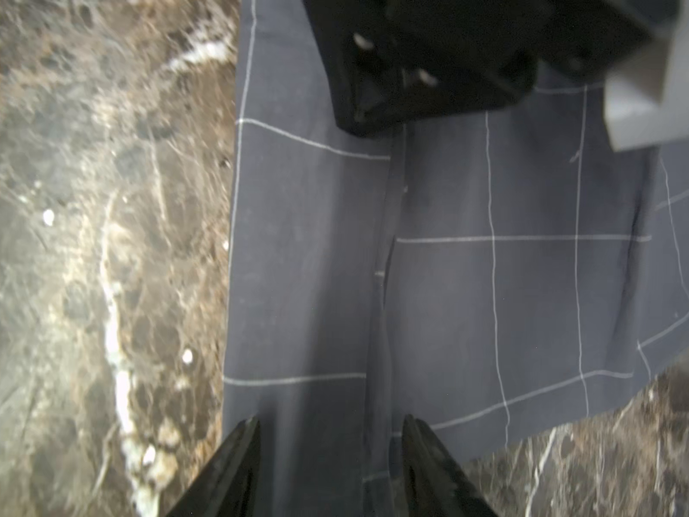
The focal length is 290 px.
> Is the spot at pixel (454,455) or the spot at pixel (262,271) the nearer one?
Closer: the spot at pixel (262,271)
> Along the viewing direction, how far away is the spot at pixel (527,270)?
Its depth is about 18.0 cm.
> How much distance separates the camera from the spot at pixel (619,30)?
The spot at pixel (619,30) sits about 6.0 cm away.
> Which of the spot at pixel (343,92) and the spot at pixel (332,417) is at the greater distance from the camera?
It would be the spot at pixel (332,417).
